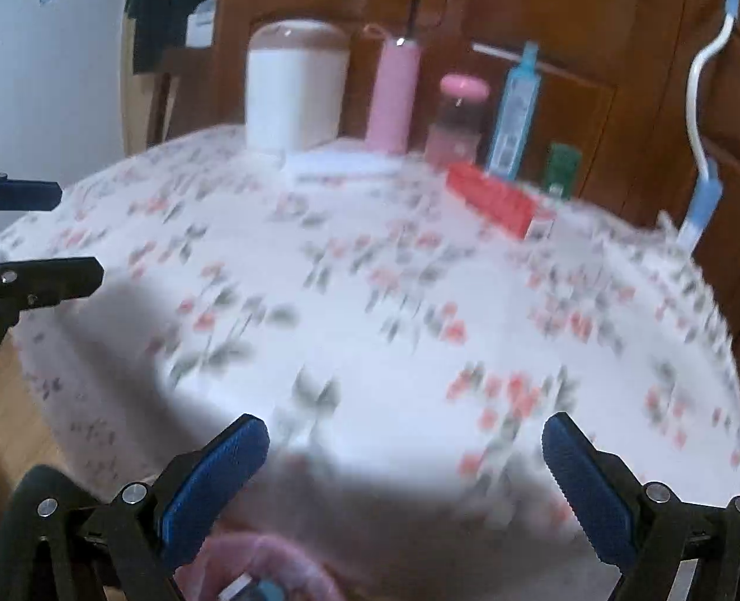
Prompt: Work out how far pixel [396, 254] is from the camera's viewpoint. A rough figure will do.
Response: 28cm

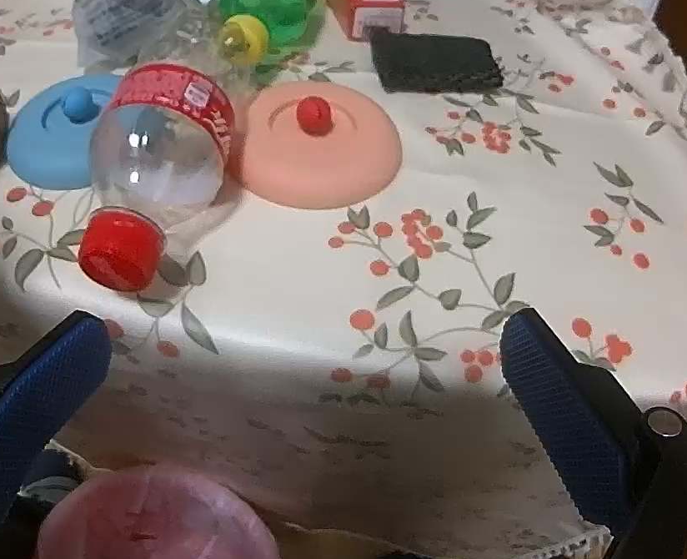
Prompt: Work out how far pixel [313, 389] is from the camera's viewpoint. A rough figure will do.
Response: 21cm

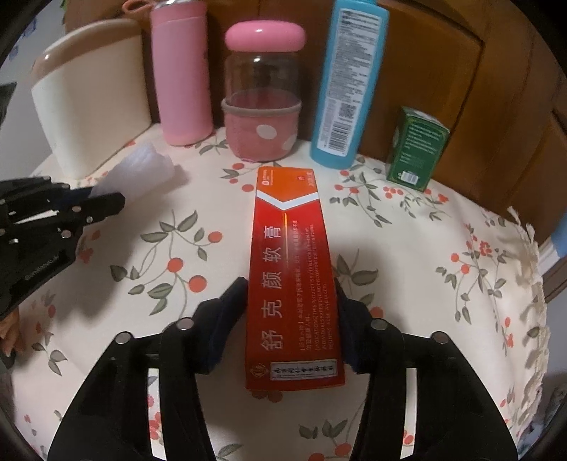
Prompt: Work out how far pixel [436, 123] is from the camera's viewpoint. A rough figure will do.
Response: 14cm

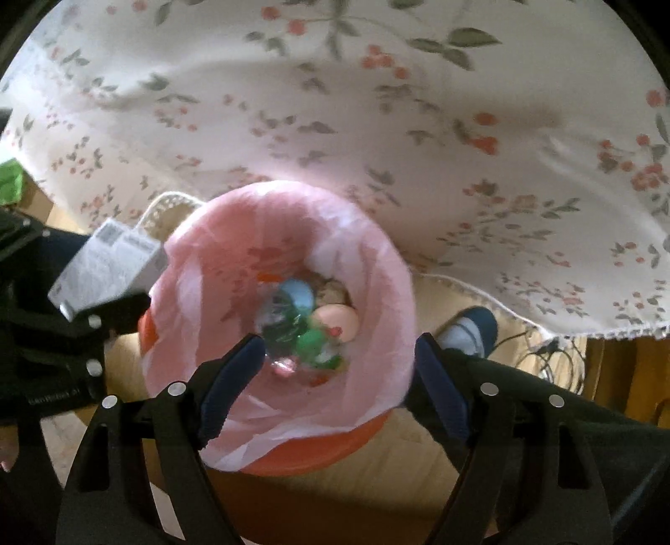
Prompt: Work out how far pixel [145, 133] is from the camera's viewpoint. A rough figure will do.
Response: 17cm

